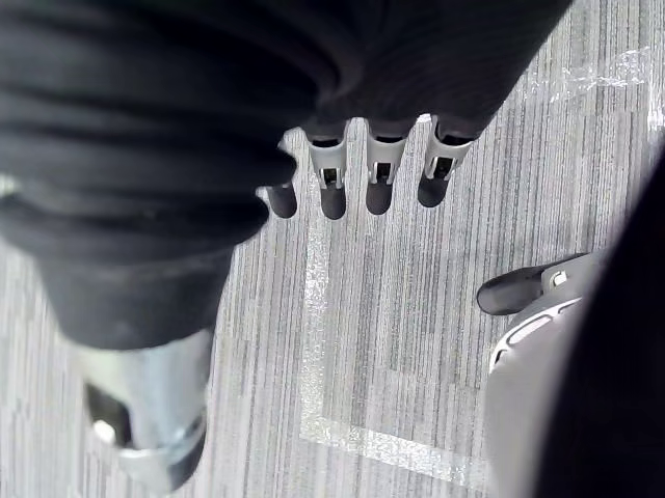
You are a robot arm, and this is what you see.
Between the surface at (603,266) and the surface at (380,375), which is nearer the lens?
The surface at (603,266)
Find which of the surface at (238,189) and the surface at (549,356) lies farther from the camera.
The surface at (549,356)
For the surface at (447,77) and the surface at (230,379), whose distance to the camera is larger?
The surface at (230,379)
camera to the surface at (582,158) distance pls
46.5 centimetres
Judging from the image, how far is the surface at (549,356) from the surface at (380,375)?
37.5 centimetres
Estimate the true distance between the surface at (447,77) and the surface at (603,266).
33.0 centimetres
